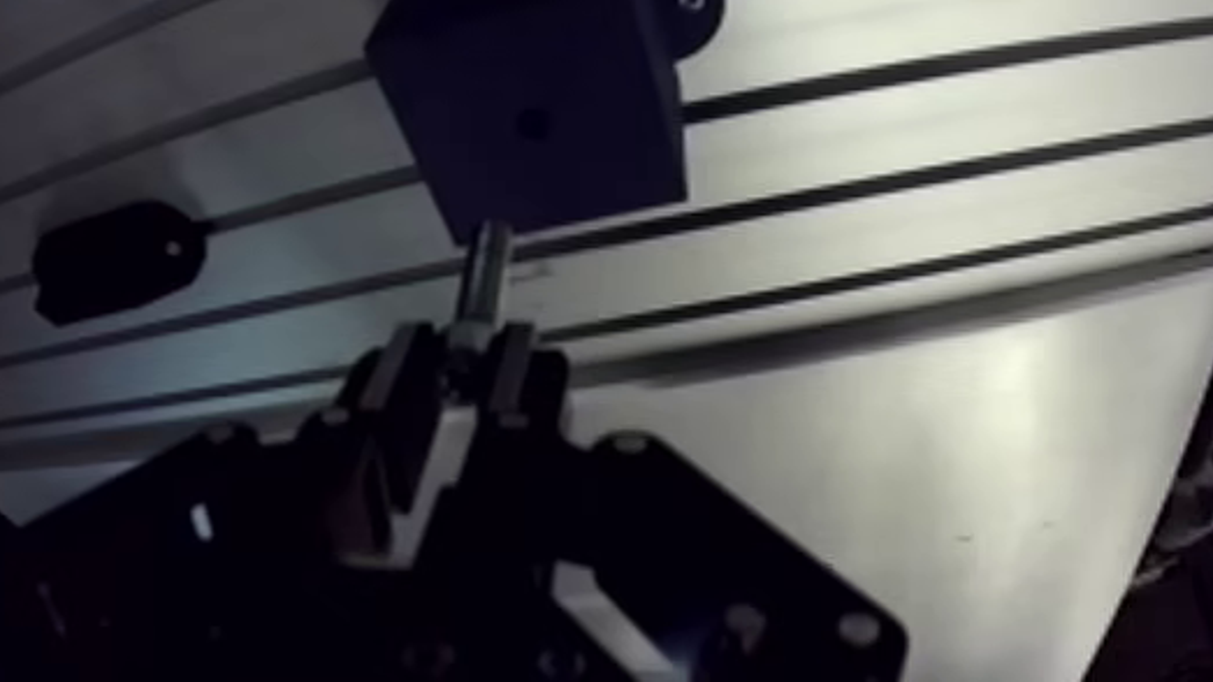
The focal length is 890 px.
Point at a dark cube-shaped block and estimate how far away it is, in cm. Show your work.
Position in the image: (513, 47)
Opposite edges: (397, 116), (661, 45)
Size in the image = sqrt((661 - 397)^2 + (116 - 45)^2) = 273 px
True size ≈ 7.7 cm
Depth = focal length * true size / size in the image = 890 * 7.7 / 273 = 25.1 cm
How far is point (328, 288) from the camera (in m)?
0.394
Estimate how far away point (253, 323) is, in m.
0.402
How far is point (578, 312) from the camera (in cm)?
39.4
